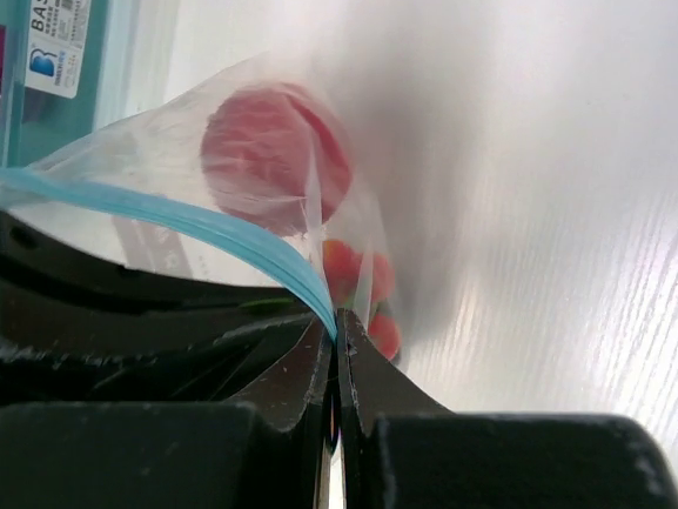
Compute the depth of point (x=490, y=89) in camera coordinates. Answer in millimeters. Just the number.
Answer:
255
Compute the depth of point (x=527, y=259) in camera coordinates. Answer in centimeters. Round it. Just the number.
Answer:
26
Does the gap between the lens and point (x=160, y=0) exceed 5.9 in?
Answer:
Yes
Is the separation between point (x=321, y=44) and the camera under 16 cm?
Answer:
No
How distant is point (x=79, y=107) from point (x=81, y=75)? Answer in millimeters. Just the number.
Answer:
24
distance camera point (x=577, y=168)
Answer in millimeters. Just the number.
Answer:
241
